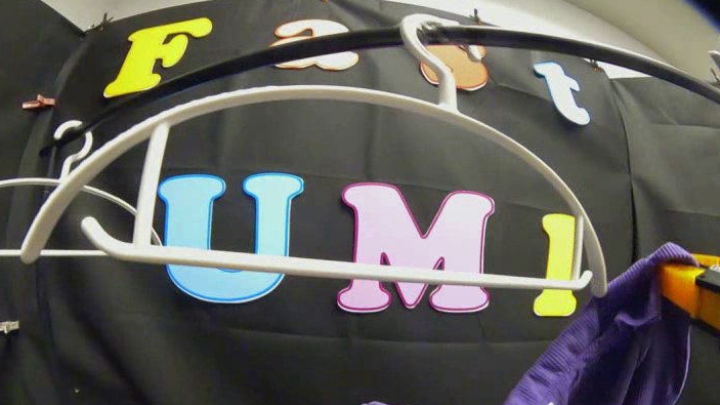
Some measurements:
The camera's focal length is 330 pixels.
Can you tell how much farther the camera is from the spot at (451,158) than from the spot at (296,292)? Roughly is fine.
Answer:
0.12 m.
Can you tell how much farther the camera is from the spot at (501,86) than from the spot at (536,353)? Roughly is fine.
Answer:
0.21 m.
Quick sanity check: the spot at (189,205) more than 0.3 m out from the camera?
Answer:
Yes.
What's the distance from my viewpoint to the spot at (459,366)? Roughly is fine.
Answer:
0.55 m.
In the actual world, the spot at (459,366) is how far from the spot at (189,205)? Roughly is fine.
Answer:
0.66 m.
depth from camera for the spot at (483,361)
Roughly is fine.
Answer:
0.55 m.
